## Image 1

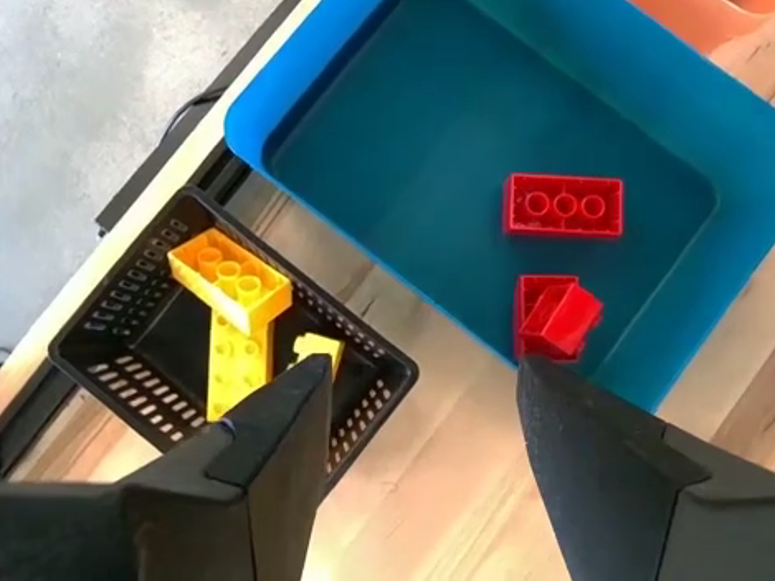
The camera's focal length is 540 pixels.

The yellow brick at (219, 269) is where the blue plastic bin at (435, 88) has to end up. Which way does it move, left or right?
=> left
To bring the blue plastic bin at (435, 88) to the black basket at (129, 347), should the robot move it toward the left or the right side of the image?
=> left
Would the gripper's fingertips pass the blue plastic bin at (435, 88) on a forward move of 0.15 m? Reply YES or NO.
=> NO
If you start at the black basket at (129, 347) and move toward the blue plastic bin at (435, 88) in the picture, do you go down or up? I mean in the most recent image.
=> up
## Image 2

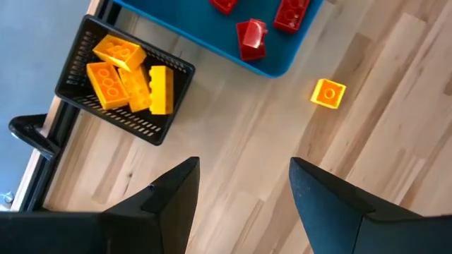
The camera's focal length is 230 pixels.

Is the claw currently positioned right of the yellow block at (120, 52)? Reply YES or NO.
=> YES
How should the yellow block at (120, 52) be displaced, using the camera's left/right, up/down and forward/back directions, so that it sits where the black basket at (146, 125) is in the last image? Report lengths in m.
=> 0.025 m right, then 0.096 m down, then 0.027 m forward
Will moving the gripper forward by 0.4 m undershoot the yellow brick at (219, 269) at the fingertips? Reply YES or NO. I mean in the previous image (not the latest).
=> NO
